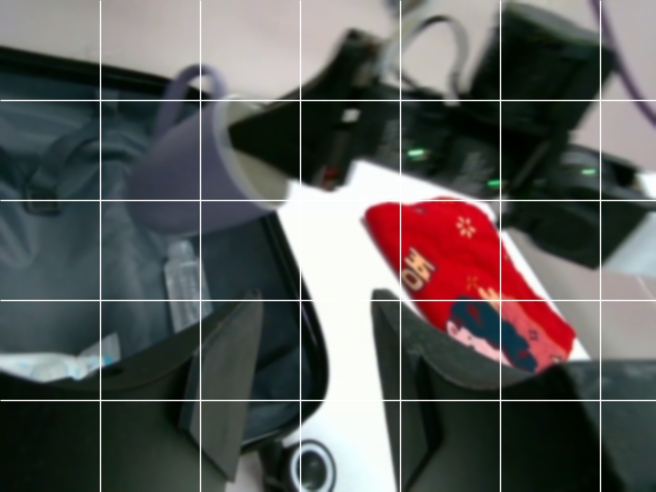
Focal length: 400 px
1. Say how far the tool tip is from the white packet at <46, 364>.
29.9 centimetres
